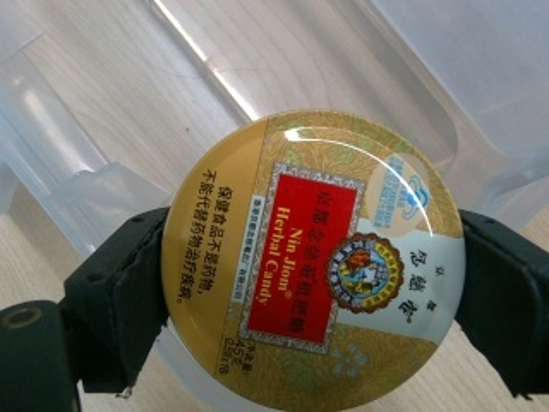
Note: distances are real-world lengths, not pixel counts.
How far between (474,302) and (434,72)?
7.37 inches

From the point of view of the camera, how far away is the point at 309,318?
3.13 inches

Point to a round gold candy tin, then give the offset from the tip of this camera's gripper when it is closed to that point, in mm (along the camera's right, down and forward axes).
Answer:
(311,261), offset (-1, 3, -33)

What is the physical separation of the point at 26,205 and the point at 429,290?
214 millimetres

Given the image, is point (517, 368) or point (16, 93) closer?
point (517, 368)

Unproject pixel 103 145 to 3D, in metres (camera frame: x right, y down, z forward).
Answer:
(-0.097, -0.035, 0.211)

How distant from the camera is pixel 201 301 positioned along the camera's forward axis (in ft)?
0.26

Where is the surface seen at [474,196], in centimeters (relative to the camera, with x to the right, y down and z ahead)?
(12.1, -0.6, 22.4)

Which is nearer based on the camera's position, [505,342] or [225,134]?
[505,342]

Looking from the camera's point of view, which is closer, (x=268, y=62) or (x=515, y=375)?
(x=515, y=375)

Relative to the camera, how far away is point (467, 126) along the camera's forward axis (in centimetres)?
22.8

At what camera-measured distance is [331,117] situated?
0.08 m

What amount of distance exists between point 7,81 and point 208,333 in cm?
21.3

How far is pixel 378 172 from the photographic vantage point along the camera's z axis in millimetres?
79

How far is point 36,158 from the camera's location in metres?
0.21

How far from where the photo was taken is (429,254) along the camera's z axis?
79mm

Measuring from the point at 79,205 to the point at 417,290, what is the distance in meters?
0.19

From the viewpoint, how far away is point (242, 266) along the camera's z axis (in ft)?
0.26
